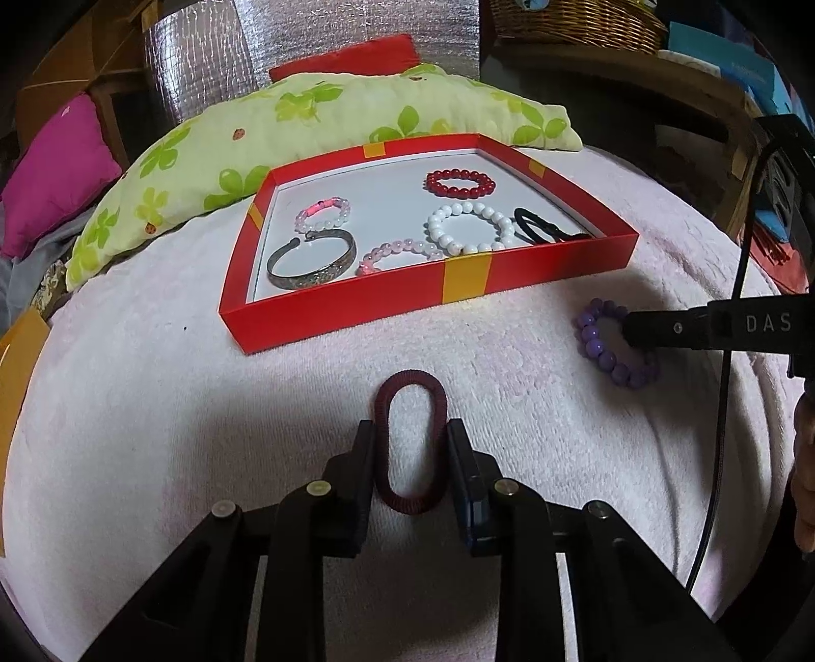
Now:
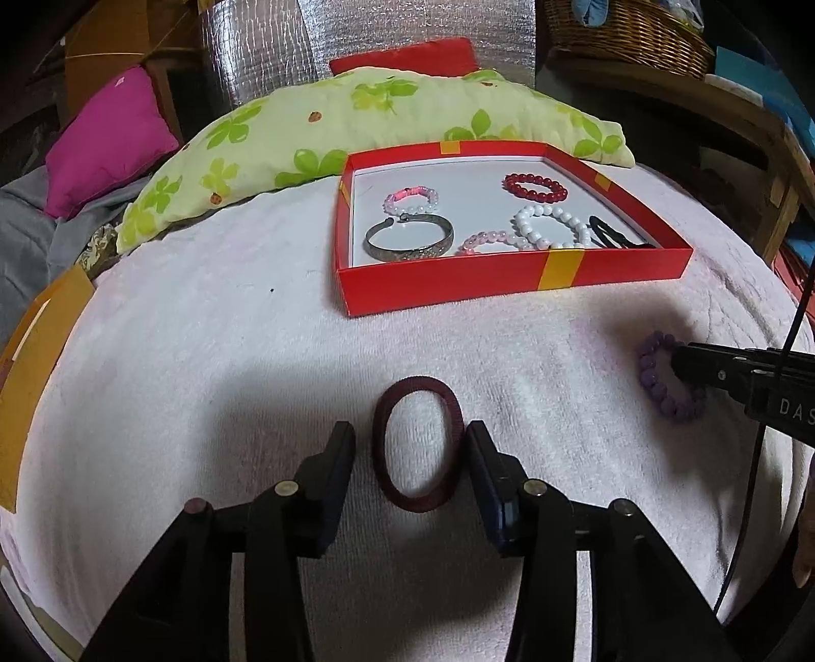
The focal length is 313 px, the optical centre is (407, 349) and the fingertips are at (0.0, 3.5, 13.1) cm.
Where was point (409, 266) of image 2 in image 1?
[296, 296]
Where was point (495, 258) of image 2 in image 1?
[390, 275]
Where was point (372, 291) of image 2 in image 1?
[260, 327]
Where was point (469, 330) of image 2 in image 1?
[360, 361]
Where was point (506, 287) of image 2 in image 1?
[404, 305]
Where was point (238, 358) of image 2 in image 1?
[154, 403]
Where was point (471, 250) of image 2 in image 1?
[370, 267]
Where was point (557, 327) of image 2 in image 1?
[461, 348]
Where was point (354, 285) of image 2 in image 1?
[243, 323]
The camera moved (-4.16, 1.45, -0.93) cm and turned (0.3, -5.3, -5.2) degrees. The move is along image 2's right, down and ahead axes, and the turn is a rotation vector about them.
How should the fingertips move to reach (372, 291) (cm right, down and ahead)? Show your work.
Match in image 1: (260, 327)
Lens distortion: too large to triangulate
Estimated depth ≈ 16.1 cm
Right of the camera = (x - centre x) × depth / focal length = (372 - 407) × 16.1 / 313 = -1.8 cm
Down from the camera = (y - centre y) × depth / focal length = (291 - 349) × 16.1 / 313 = -3.0 cm
Offset = (right, down, depth) - fingertips = (-1.8, -3.0, 16.1) - (0.0, 3.5, 13.1) = (-1.8, -6.5, 3.0) cm
Between the fingers? no
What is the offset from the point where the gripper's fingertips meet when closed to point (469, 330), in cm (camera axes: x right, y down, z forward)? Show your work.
Match in image 1: (360, 361)
Lens distortion: small
Corrected for the turn = (360, 361) rotated by (-0.3, 5.3, 5.2) degrees = (388, 360)
Shift in x = 388 - 469 = -81 px
Pixels from centre = 388 - 407 = -19 px
Depth = (focal length × move right - pixels from centre × move ahead) / shift = (313 × (-4.16) - (-19) × (-0.93)) / (-81) = (-1302.08 - 17.67) / (-81) = -1319.75 / (-81) = 16.3 cm
Right of the camera = (x - centre x) × depth / focal length = (469 - 407) × 16.3 / 313 = 3.2 cm
Down from the camera = (y - centre y) × depth / focal length = (330 - 349) × 16.3 / 313 = -1.0 cm
Offset = (right, down, depth) - fingertips = (3.2, -1.0, 16.3) - (0.0, 3.5, 13.1) = (3.2, -4.5, 3.2) cm
Between the fingers? no
